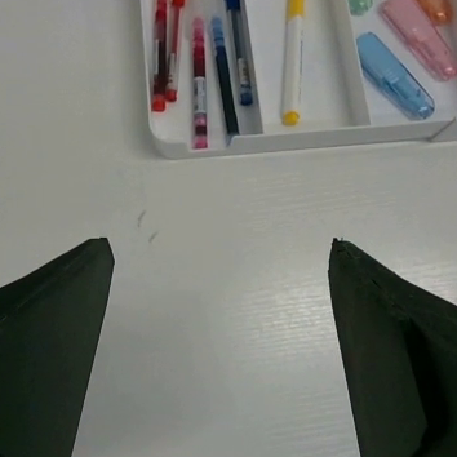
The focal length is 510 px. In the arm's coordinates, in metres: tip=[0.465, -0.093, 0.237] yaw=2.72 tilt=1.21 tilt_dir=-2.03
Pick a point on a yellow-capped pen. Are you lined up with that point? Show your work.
Yellow-capped pen: pixel (292, 70)
Going straight down, the gripper lands at: (198, 318)
Offset right in the image: about 0.072 m
Offset up in the image: about 0.190 m
Image right, in the arm's axes = (cos(yaw), sin(yaw)) = (cos(2.72), sin(2.72)) = (-0.912, 0.409)
Image up, in the arm's axes = (-sin(yaw), cos(yaw)) = (-0.409, -0.912)
Move = offset right * image right + offset up * image up = 0.072 * (-0.912, 0.409) + 0.190 * (-0.409, -0.912) = (-0.143, -0.144) m
Goal = tip + move = (0.465, -0.093) + (-0.143, -0.144) = (0.322, -0.237) m
Length of the move = sqrt((-0.143)^2 + (-0.144)^2) = 0.203 m
Lined up (within 0.02 m)? 0.203 >= 0.02, so no
